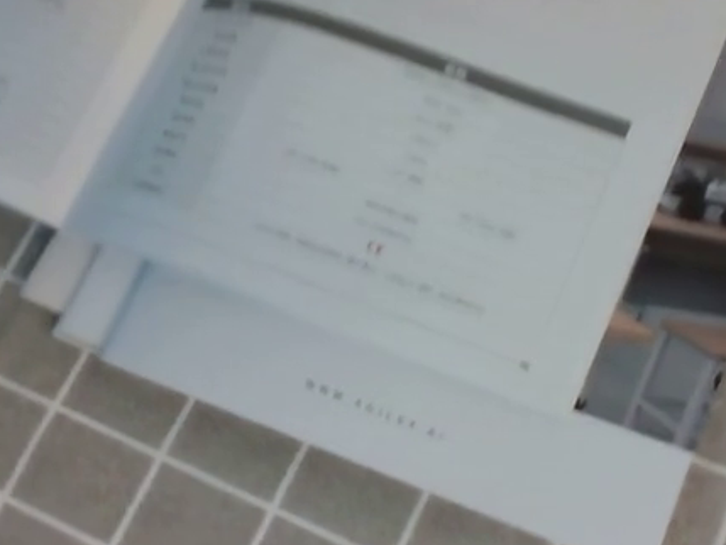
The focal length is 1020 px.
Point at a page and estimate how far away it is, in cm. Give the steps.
Position in the image: (418, 161)
Endpoints: (203, 10), (658, 189)
Size in the image = √((658 - 203)² + (189 - 10)²) = 489 px
True size ≈ 19.3 cm
Depth = focal length × true size / size in the image = 1020 × 19.3 / 489 = 40.3 cm
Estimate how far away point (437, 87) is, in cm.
38.5
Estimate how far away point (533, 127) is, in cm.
37.7
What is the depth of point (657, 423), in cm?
34.4
